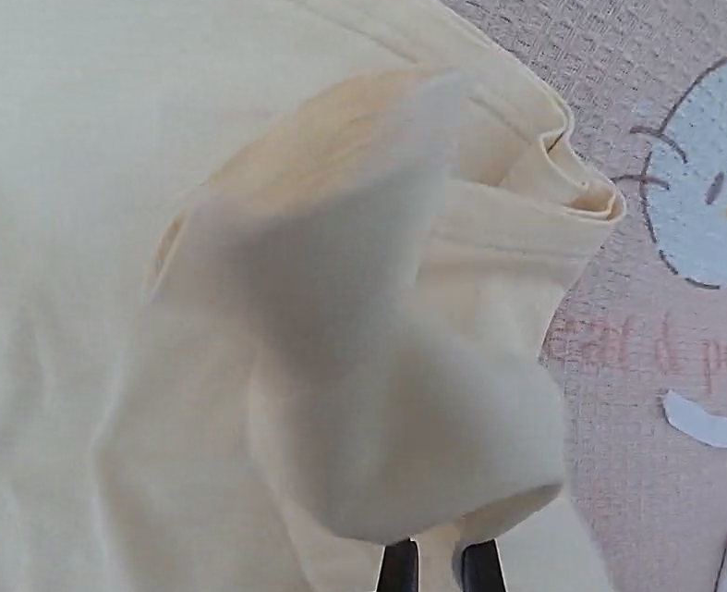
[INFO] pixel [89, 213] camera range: 138 mm.
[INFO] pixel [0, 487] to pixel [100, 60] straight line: 116 mm.
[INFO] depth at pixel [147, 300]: 140 mm.
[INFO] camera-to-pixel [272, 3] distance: 140 mm.
